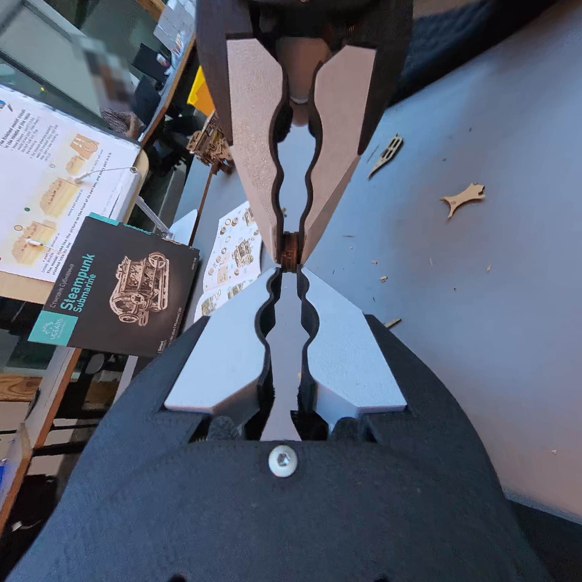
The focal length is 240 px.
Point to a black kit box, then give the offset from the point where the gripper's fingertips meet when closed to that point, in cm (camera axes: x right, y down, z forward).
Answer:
(119, 289), offset (-26.0, 1.3, 22.0)

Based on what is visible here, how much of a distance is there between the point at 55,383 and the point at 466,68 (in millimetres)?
1902

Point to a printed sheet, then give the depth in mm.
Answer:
(233, 249), 381 mm

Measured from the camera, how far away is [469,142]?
0.19 meters

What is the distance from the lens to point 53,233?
39.1 centimetres

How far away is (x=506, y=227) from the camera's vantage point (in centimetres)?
15.8

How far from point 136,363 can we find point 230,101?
0.55 m

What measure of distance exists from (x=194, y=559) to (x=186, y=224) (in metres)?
0.62

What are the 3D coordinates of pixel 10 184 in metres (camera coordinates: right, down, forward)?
(-0.434, -0.165, 0.378)

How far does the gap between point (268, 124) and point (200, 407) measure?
12.3 cm

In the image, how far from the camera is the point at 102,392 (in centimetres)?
221.0

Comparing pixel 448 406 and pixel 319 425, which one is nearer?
pixel 448 406

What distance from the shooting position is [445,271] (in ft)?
0.57

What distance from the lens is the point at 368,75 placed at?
0.358 feet

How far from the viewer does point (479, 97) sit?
0.650 ft

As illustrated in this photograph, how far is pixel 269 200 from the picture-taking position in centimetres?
12.7

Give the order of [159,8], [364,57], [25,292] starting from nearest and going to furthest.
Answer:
[364,57], [25,292], [159,8]

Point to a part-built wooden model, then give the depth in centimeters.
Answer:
(211, 145), 46.5 centimeters

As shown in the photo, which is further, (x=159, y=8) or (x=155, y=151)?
(x=159, y=8)

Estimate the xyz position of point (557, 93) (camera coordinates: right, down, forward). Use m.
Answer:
(0.177, -0.131, 0.162)

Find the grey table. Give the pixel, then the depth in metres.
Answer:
[472, 315], 0.155 metres
